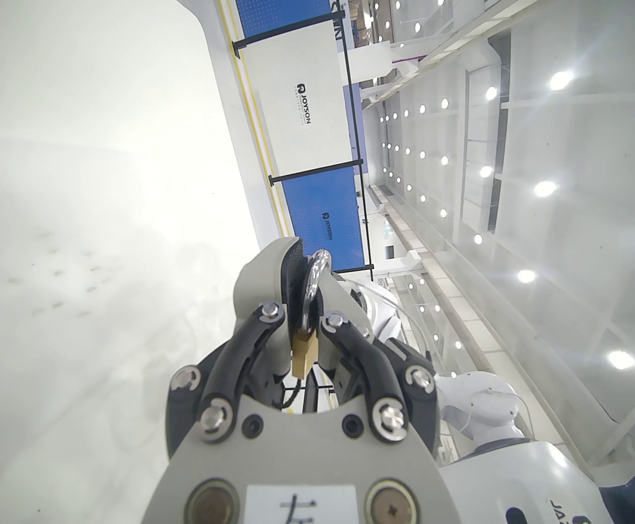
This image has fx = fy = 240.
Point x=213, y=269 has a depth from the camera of 0.4 meters.
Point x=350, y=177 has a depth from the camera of 2.8 meters.
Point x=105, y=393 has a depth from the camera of 0.2 meters.
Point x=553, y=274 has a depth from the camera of 4.8 meters.
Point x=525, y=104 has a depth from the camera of 4.5 meters.
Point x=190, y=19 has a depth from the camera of 0.4 meters.
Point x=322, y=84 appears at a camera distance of 2.3 meters.
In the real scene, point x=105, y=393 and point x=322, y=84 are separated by 2.9 meters, point to point.
